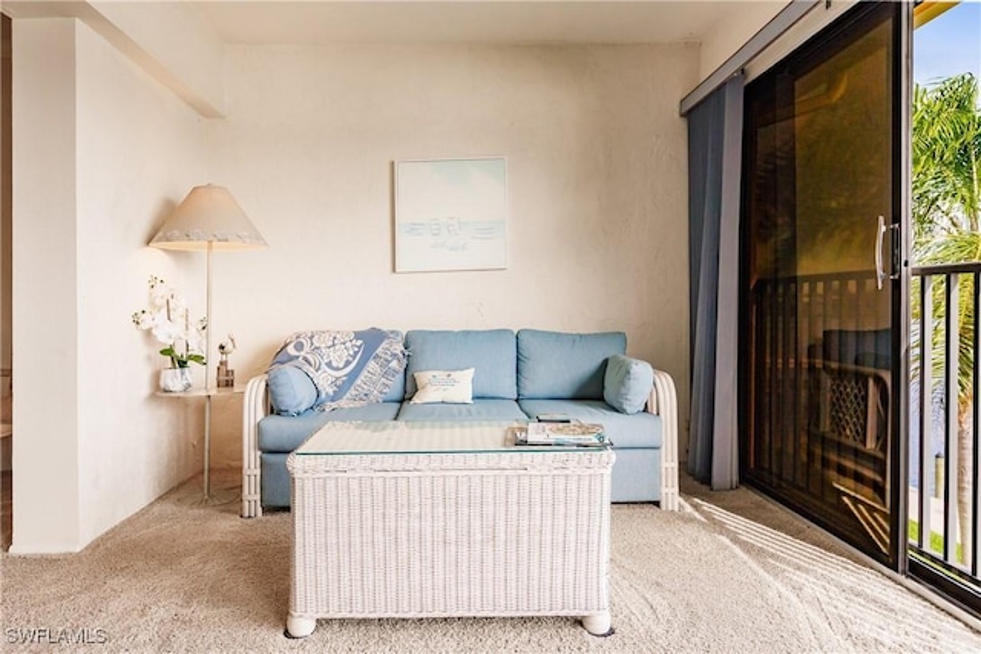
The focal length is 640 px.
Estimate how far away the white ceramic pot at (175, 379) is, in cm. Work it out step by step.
Opposite edges: (158, 380), (191, 380)
Actual size ≈ 16.4 cm
Apparent size = 191 − 158 = 33 px
Depth = focal length × actual size ÷ apparent size = 640 × 16.4 ÷ 33 = 318.1 cm
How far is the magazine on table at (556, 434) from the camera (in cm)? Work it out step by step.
Opposite edges: (514, 435), (606, 435)
Actual size ≈ 28.7 cm
Apparent size = 606 − 514 = 92 px
Depth = focal length × actual size ÷ apparent size = 640 × 28.7 ÷ 92 = 199.7 cm
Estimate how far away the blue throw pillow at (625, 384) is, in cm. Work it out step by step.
Opposite edges: (627, 355), (627, 414)
Actual size ≈ 28.6 cm
Apparent size = 414 − 355 = 59 px
Depth = focal length × actual size ÷ apparent size = 640 × 28.6 ÷ 59 = 310.2 cm
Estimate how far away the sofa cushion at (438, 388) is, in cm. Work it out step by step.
Opposite edges: (415, 385), (472, 385)
Actual size ≈ 30.7 cm
Apparent size = 472 − 415 = 57 px
Depth = focal length × actual size ÷ apparent size = 640 × 30.7 ÷ 57 = 344.7 cm
